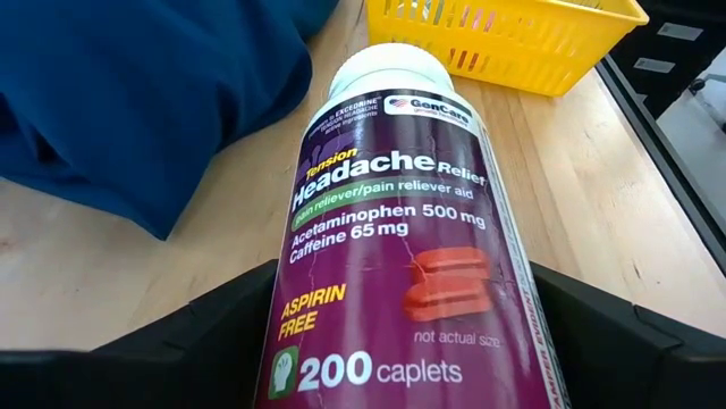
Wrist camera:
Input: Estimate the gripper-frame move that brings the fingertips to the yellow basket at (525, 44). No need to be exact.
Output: right 0.08 meters, then up 0.07 meters, then forward 0.12 meters
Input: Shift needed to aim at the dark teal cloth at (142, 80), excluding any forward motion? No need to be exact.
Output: left 0.08 meters, then up 0.05 meters
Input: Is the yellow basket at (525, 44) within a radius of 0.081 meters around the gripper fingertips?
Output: no
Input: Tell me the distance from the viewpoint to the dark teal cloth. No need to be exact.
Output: 0.11 meters
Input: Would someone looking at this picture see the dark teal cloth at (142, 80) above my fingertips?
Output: yes
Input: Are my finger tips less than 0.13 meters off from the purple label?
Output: yes
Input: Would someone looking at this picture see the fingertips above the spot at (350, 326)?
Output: yes
